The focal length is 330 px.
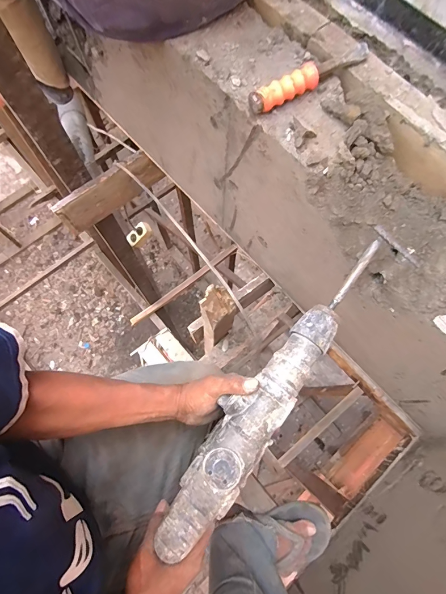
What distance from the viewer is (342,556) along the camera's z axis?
60.8 centimetres

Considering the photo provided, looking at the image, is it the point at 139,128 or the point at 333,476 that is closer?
the point at 139,128

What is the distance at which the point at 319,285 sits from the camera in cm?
63.0

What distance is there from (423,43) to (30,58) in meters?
1.24

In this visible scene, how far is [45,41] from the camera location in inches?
33.04

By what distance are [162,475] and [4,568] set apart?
1.101ft

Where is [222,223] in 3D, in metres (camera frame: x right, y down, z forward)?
(-0.001, -0.184, 0.832)

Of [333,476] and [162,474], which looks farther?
[333,476]

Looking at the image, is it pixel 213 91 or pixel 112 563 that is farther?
pixel 213 91

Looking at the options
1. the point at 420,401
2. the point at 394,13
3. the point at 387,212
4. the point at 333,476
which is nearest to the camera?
the point at 387,212

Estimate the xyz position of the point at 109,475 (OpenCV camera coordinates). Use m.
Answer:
(-0.164, 0.259, 0.483)

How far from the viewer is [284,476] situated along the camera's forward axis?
1.75 m

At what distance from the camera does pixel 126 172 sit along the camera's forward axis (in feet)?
3.04

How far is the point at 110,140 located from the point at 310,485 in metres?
2.38

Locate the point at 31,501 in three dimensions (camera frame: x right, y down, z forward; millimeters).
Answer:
(-138, 148, 241)

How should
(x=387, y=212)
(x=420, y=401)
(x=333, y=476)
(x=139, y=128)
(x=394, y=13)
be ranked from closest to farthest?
(x=387, y=212), (x=420, y=401), (x=139, y=128), (x=394, y=13), (x=333, y=476)

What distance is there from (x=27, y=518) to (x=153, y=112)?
2.574ft

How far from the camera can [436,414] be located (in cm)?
65.3

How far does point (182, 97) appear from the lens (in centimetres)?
58.9

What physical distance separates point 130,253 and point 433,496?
48.55 inches

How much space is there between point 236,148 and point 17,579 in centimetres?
57.8

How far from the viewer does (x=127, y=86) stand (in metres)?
0.77

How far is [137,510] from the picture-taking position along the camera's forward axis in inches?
18.58
